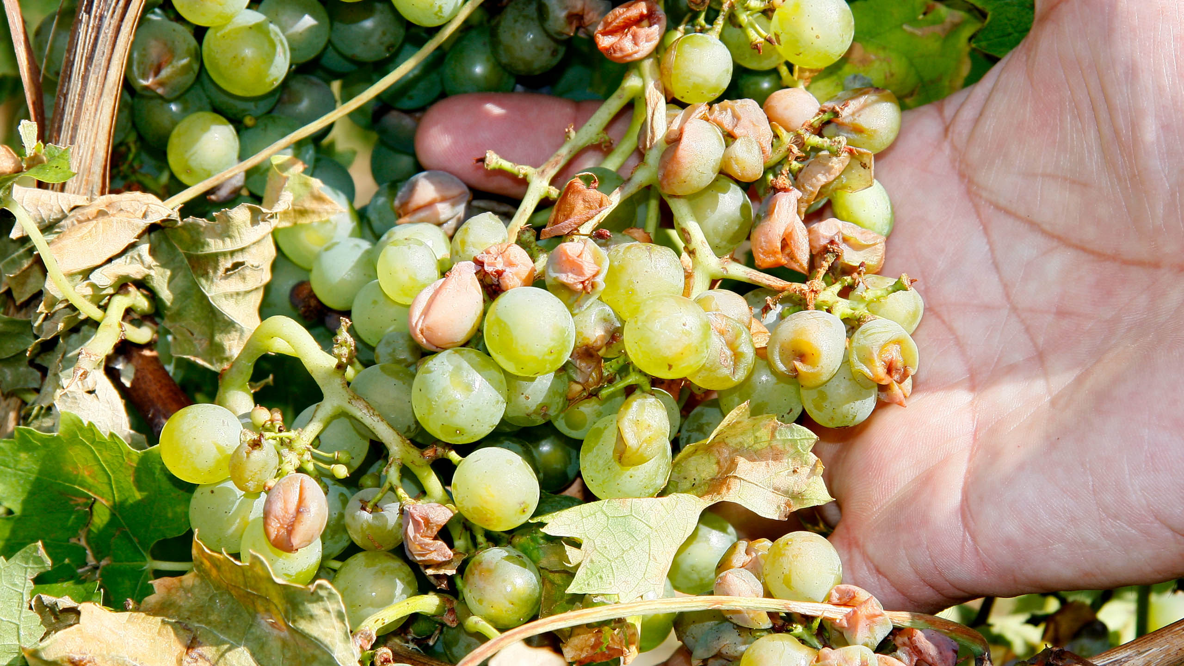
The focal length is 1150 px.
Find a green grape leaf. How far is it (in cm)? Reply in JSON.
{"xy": [626, 540], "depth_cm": 18.5}
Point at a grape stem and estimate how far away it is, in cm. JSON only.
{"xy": [330, 390], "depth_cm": 18.6}
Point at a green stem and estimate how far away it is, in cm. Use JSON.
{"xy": [571, 147], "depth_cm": 21.0}
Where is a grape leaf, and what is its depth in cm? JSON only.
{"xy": [753, 466], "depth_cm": 19.5}
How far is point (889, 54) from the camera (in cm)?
23.0
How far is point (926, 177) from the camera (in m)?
0.229
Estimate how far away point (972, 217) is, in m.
0.223
